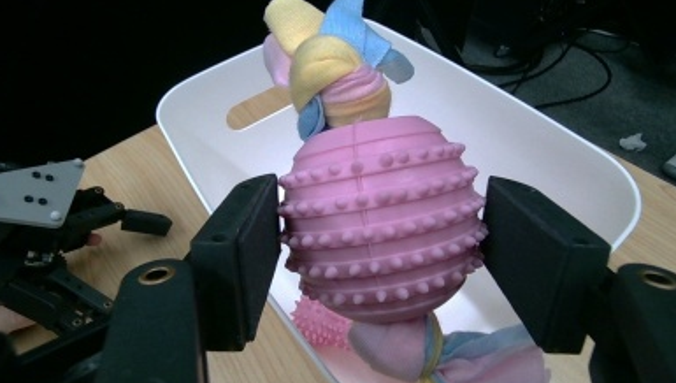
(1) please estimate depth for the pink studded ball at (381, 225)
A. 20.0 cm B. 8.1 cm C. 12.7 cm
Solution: B.
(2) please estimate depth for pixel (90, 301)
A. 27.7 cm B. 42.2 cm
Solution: A.
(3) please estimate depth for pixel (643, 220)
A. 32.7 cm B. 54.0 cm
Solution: A.
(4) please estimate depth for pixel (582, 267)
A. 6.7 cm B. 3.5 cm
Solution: A.
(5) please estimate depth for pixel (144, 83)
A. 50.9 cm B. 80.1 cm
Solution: B.
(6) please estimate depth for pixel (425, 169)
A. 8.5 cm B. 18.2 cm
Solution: A.
